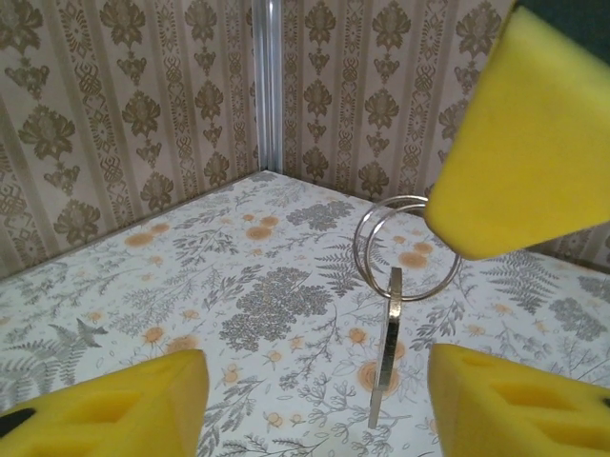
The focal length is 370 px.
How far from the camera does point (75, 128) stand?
0.522 m

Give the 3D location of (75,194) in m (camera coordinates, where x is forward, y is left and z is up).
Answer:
(0.550, 0.347, 0.051)

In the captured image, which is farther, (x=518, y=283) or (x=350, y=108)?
(x=350, y=108)

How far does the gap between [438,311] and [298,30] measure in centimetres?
57.4

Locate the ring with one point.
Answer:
(405, 248)

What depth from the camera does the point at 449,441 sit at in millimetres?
81

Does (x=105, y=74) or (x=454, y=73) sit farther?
(x=454, y=73)

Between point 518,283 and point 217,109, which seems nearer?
point 518,283

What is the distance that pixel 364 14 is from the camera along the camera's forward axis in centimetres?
62.0

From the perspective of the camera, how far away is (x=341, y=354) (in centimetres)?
38.3

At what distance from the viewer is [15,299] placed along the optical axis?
0.442 metres

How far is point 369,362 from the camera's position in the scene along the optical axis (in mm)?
376

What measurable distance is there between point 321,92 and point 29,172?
19.91 inches

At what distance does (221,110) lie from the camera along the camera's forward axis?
2.387ft

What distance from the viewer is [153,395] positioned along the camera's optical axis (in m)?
0.068

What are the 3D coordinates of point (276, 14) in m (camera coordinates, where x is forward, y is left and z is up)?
(0.713, 0.061, 0.415)

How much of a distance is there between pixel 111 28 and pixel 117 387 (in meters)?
0.597

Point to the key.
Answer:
[388,352]

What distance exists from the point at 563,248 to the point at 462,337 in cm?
31.0
